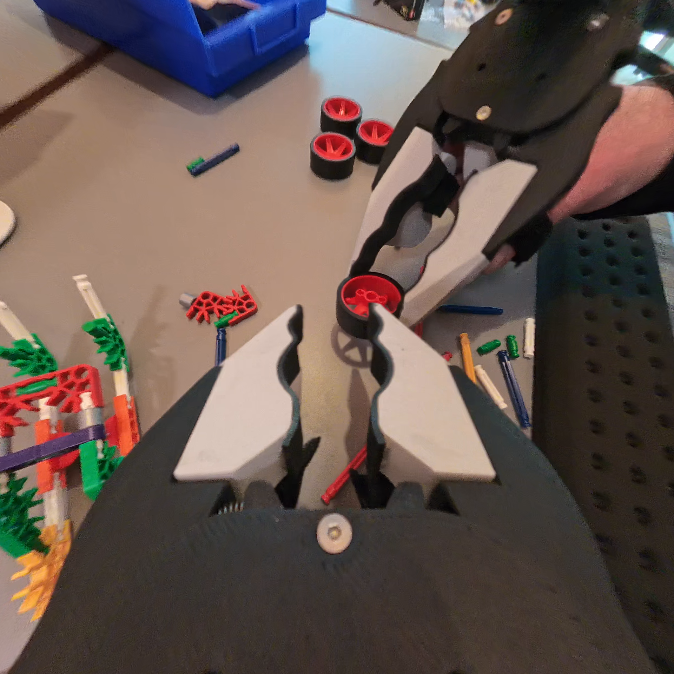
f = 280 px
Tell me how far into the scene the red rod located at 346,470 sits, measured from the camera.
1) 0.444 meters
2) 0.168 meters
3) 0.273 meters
2) 0.168 meters
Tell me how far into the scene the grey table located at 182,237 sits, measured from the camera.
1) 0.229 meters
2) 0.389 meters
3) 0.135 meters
1) 0.229 meters
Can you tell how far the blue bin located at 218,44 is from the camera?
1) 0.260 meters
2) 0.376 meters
1) 0.260 meters
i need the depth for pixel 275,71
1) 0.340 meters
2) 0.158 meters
1) 0.340 meters
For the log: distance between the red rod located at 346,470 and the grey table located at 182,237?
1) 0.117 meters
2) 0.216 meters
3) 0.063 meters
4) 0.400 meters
2) 0.216 meters
